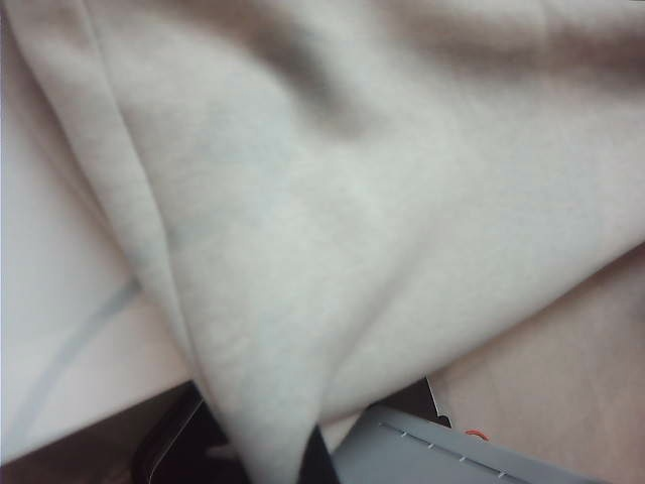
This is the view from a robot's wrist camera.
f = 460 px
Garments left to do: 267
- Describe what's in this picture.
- A close, blurry view of pale cloth draped across the frame, with a white surface at left and black and grey hardware along the bottom.
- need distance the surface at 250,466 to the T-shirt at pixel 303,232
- 0.062 m
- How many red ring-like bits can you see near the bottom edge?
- There is one, partly hidden at the lower right.
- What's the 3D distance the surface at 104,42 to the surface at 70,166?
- 0.032 m
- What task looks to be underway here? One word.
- Folding
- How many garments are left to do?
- 267 garments
